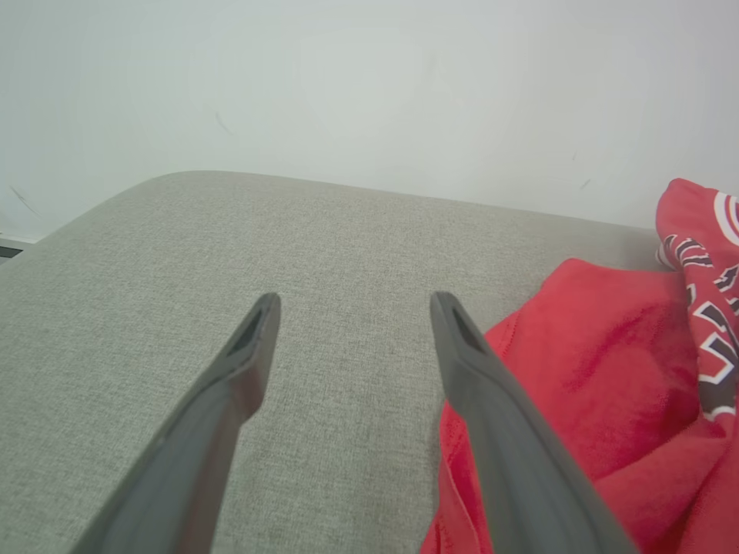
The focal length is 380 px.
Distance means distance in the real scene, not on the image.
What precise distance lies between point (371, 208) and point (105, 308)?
259 millimetres

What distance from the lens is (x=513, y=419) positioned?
0.224 feet

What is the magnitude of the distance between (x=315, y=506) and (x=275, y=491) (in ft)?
0.064

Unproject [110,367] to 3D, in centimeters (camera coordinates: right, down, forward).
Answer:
(-14.9, 5.2, 20.2)

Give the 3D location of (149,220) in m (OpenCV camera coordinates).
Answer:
(-0.210, -0.054, 0.346)

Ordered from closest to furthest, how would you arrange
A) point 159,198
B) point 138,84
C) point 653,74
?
1. point 159,198
2. point 653,74
3. point 138,84

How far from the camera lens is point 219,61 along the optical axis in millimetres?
562

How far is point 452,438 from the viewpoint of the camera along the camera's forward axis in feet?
0.590

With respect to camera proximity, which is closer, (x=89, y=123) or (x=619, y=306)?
(x=619, y=306)

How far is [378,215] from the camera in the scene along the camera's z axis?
1.266ft

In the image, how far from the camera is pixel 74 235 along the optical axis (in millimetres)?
326

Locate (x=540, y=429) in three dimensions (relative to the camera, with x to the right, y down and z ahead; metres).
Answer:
(0.030, 0.027, 0.065)

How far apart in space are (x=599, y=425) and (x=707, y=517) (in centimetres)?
5.4

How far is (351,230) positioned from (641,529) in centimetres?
27.9

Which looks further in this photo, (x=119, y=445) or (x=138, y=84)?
(x=138, y=84)

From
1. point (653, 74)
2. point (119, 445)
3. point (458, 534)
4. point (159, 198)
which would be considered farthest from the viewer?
point (653, 74)

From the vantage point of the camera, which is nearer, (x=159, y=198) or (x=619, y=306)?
(x=619, y=306)

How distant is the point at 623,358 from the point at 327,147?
0.516 metres

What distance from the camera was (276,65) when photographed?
0.557 m

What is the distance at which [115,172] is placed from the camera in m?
0.663

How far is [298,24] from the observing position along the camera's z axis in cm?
53.0

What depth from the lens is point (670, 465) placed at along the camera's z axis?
0.154m

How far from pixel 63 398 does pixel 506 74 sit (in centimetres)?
61.1
